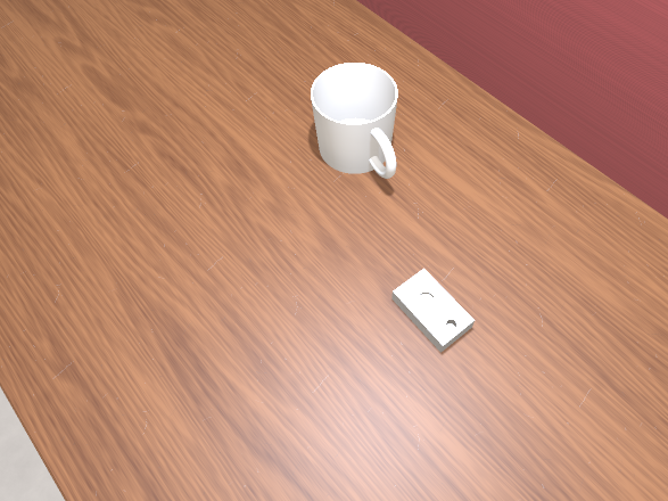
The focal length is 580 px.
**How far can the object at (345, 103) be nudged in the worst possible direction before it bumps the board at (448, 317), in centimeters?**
9

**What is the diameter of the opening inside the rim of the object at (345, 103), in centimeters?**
8

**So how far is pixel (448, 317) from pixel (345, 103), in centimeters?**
26

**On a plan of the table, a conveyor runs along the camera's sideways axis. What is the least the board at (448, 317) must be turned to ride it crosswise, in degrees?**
34

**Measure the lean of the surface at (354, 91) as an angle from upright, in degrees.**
3

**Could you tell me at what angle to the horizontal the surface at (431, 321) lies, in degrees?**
1

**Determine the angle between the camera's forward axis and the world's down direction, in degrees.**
31

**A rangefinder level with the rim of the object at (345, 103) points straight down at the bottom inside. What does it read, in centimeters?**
7

